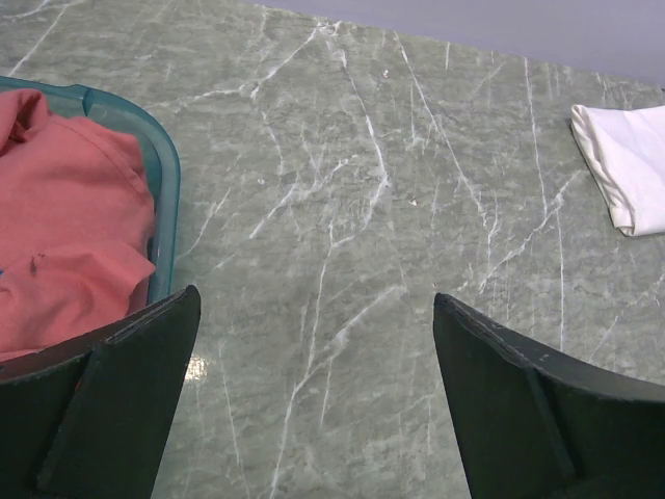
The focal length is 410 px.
Input: are my fingertips right of the basket located at [166, 182]? Answer in JSON.
Output: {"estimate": true}
Input: Would moving right or moving left take the gripper toward the dusty-red shirt located at [74, 230]? Answer in JSON.
Output: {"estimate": "left"}
Input: Is 19 cm forward too far, in the sense that the gripper's fingertips would go past the dusty-red shirt located at [74, 230]? Answer in JSON.
Output: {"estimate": true}
